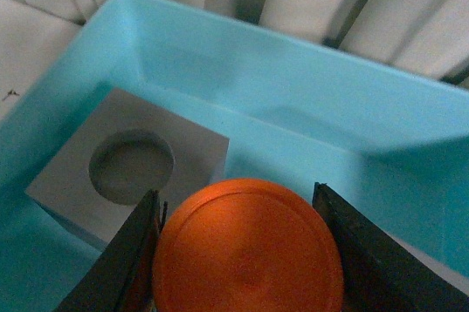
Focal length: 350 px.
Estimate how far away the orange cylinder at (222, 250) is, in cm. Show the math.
Physical size ≈ 4.1 cm
Endpoints: (155, 250), (337, 250)
Size in the image = 337 - 155 = 182 px
Distance from the camera = focal length × physical size / size in the image = 350 × 4.1 / 182 = 7.9 cm
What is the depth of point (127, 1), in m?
0.277
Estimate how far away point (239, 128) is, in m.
0.321
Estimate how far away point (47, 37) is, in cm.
38.6
